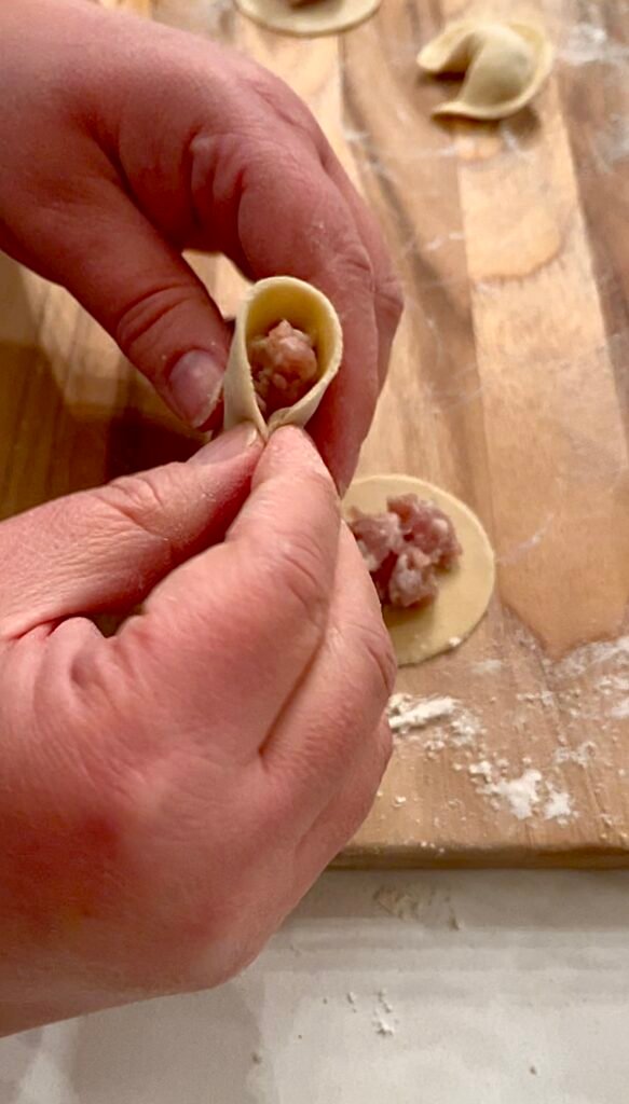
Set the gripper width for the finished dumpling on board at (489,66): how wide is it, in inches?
Around 2.1 inches across.
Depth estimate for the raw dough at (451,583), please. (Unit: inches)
Looks like 19.4 inches.
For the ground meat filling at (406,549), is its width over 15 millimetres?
Yes
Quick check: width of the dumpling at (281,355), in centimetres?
Looks like 2.9 centimetres.
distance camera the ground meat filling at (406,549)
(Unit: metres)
Estimated at 0.484 metres.
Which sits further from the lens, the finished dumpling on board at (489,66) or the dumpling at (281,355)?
My answer is the finished dumpling on board.
